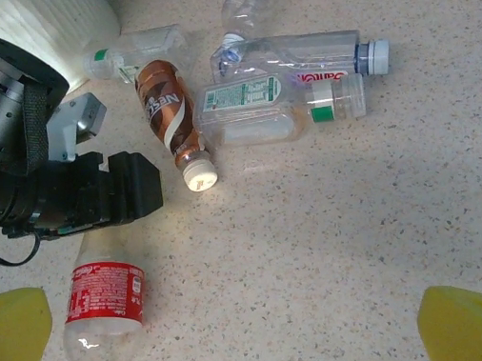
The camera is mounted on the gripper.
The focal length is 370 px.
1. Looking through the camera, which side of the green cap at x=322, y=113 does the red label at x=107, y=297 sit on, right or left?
left
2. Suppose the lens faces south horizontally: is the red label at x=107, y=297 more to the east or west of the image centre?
east
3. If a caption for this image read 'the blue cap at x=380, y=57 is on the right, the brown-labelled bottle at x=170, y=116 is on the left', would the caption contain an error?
no
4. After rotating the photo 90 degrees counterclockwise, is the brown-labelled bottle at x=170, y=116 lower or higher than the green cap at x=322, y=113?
lower
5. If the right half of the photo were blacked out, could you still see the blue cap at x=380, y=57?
no
